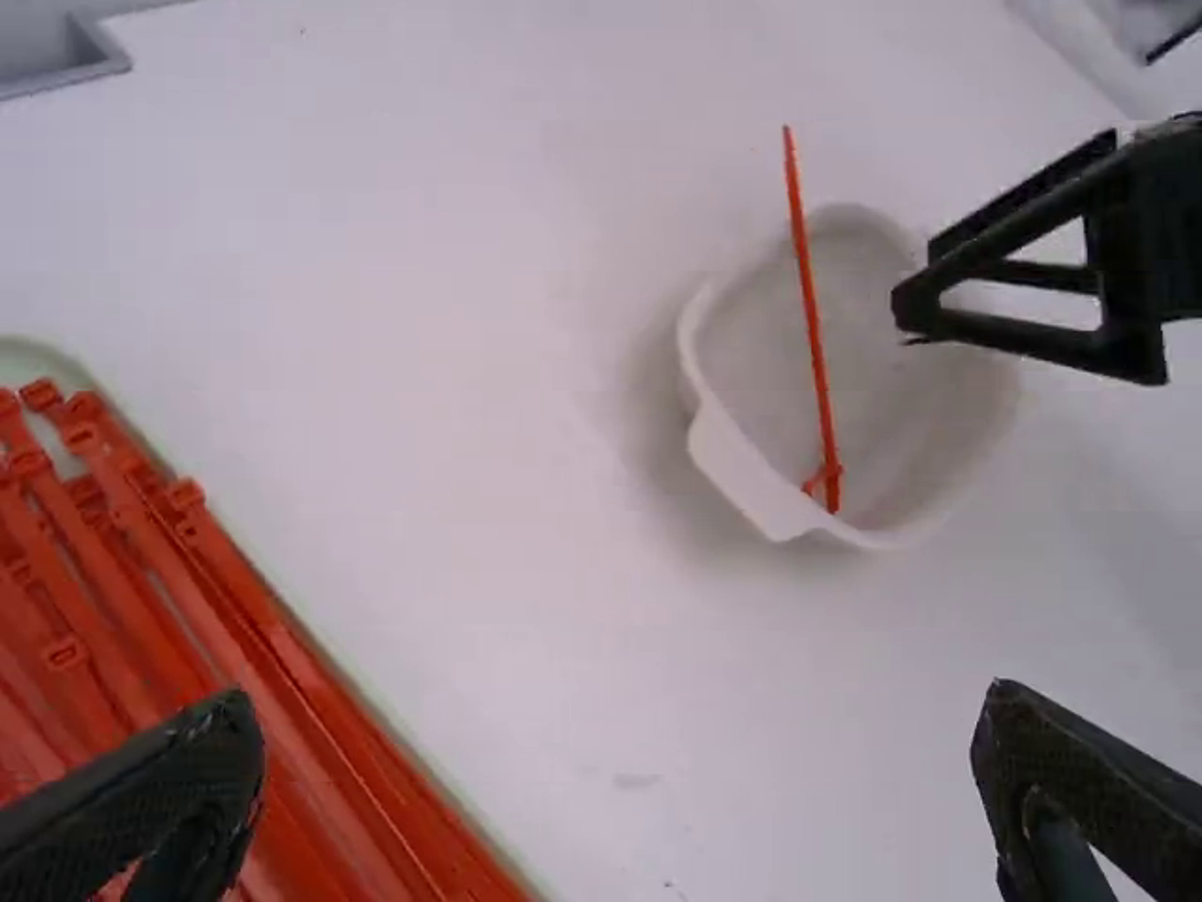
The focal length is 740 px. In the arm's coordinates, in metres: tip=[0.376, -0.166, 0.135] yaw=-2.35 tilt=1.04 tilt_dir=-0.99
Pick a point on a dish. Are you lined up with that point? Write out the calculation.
Dish: at (735, 459)
Going straight down, the gripper lands at: (449, 828)
Error right in the image: about 0.088 m
Error up in the image: about 0.127 m
Image right, in the arm's axes = (cos(yaw), sin(yaw)) = (cos(-2.35), sin(-2.35)) = (-0.703, -0.711)
Image up, in the arm's axes = (-sin(yaw), cos(yaw)) = (0.711, -0.703)
Move = error right * image right + error up * image up = 0.088 * (-0.703, -0.711) + 0.127 * (0.711, -0.703) = (0.028, -0.152) m
Target = tip + move = (0.376, -0.166) + (0.028, -0.152) = (0.404, -0.318) m
Length of the move = sqrt(0.028^2 + (-0.152)^2) = 0.155 m
Lined up (within 0.02 m)? 0.155 >= 0.02, so no
